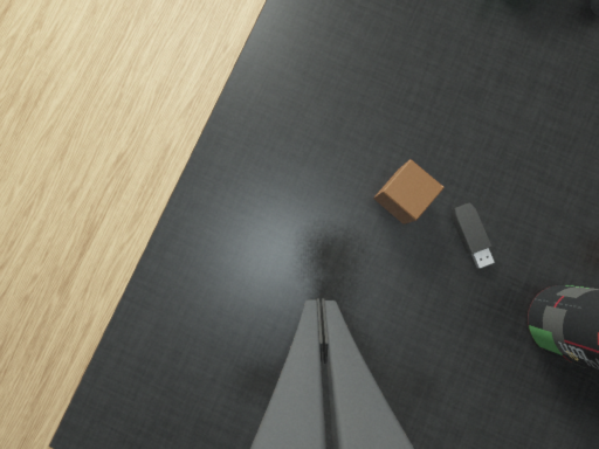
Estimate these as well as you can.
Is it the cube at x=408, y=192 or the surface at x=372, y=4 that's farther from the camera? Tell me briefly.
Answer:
That would be the surface at x=372, y=4.
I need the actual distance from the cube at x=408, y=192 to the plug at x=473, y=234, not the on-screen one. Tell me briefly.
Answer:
It's about 6 centimeters.
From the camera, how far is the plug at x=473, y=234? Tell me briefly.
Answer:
Looks like 26 centimeters.
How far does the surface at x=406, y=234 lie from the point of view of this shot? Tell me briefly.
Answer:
26 centimeters, roughly.
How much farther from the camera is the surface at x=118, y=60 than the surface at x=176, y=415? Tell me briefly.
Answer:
67 centimeters, approximately.
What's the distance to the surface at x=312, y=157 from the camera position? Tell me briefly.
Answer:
Close to 27 centimeters.
